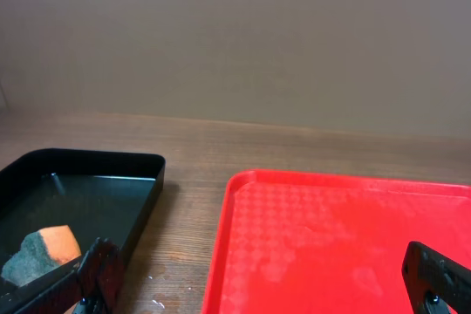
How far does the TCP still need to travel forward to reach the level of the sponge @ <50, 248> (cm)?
~11.0cm

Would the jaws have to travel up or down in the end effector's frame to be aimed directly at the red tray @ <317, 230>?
Down

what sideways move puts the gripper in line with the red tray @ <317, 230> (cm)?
6.8cm to the right

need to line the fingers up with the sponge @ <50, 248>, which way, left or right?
Left

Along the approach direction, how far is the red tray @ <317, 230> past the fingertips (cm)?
~20.2cm

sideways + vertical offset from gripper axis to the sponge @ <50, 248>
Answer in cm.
18.2cm to the left and 10.3cm down

